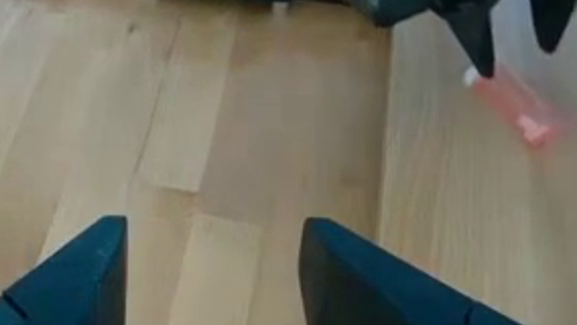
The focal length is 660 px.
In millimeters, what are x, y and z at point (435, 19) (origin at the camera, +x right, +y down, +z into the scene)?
(102, -103, 496)

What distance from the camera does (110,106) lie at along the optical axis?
0.47m

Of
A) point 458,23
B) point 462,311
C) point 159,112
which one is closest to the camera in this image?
point 462,311

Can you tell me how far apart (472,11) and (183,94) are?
0.20 m

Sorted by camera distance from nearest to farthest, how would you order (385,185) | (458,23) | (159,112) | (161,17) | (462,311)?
(462,311)
(458,23)
(385,185)
(159,112)
(161,17)

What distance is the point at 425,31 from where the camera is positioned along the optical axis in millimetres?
490

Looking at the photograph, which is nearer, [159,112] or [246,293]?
[246,293]

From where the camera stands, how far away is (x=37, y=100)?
46.4cm

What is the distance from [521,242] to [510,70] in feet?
0.42

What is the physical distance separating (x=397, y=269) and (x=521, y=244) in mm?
350

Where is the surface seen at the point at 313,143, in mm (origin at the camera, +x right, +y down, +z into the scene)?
(15, -14, 478)

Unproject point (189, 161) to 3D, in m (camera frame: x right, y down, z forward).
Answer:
(-0.070, -0.001, 0.457)

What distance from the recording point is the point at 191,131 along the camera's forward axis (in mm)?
469

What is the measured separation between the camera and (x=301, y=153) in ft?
1.55

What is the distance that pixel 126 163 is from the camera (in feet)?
1.47

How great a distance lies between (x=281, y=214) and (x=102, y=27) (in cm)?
20.8

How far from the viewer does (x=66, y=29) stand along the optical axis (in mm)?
499

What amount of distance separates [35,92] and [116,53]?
70mm

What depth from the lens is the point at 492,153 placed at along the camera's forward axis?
0.45 metres

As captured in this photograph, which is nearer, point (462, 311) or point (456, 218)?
point (462, 311)

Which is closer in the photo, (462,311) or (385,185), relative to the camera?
(462,311)

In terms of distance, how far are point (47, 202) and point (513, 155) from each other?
0.30 metres

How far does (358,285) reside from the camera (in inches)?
3.39
